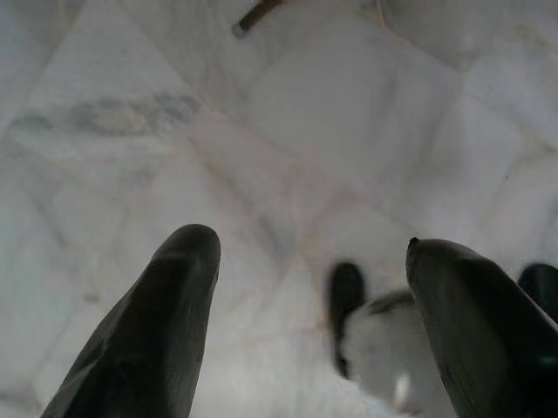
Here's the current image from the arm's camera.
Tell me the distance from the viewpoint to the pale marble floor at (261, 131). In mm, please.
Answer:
669 millimeters or so.
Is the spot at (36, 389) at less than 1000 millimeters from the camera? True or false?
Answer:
True.
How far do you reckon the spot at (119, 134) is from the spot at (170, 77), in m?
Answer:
My estimate is 0.153 meters.
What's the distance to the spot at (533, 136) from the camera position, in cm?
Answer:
It's about 62.3 centimeters away.
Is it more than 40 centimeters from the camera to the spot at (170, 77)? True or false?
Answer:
True.
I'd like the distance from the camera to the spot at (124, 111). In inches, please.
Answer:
Close to 27.7 inches.
